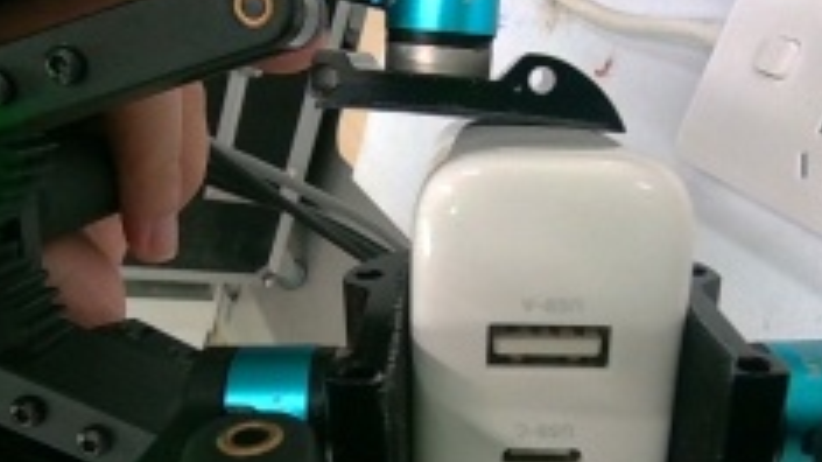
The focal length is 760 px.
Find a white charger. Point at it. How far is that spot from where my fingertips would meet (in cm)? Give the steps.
Where the fingertips would meet: pixel (510, 358), depth ≈ 11.2 cm
White charger: pixel (550, 264), depth ≈ 8.9 cm
Forward = object depth - fingertip depth = 8.9 - 11.2 = -2.3 cm
Right of the fingertips ≈ 0.3 cm
Down from the fingertips ≈ -1.2 cm
Distance = √(forward² + right² + down²) = √((-2.3)² + 0.3² + (-1.2)²) = 2.6 cm
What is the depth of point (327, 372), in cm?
8.4
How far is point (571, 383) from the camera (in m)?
0.09
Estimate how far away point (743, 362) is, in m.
0.08
